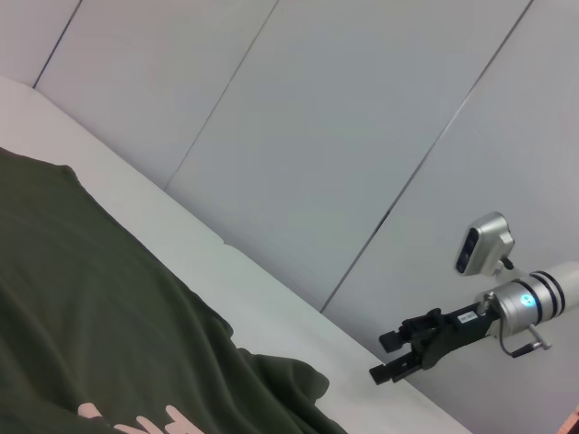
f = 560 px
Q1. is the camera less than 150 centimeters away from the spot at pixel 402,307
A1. yes

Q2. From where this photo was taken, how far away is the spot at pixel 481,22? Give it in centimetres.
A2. 89.5 centimeters

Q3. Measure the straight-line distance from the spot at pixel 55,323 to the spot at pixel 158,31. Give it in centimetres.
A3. 80.0 centimeters

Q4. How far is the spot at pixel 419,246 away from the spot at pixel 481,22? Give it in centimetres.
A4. 36.7 centimeters

